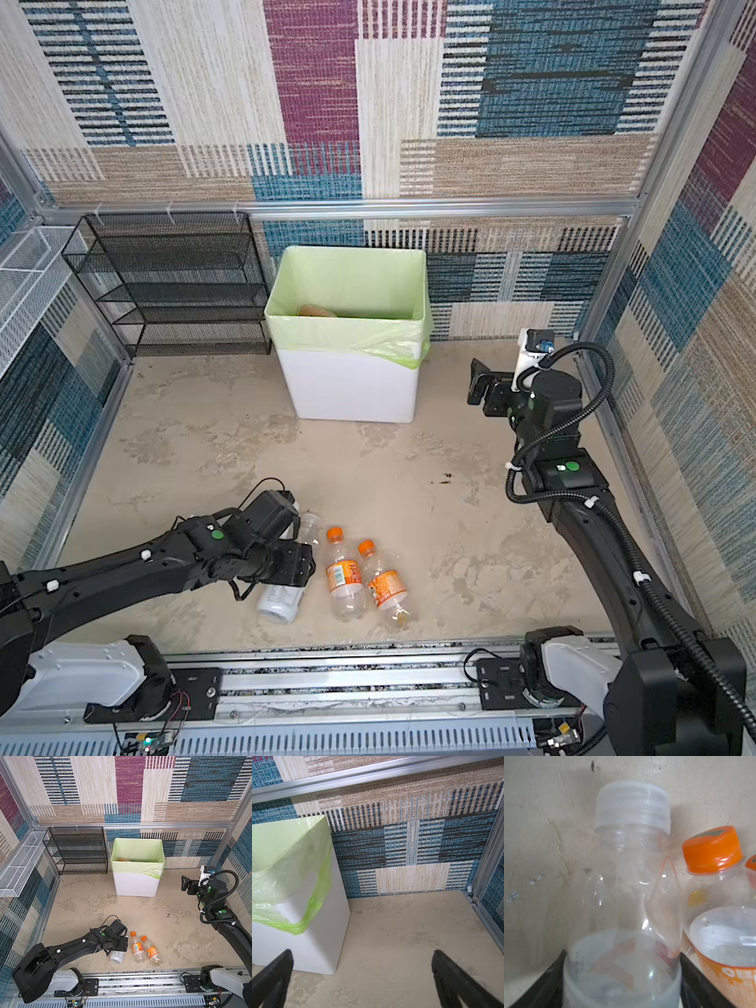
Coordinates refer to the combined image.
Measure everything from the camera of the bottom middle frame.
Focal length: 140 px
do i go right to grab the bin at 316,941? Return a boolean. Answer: False
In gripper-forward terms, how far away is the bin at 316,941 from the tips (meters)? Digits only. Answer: 0.137
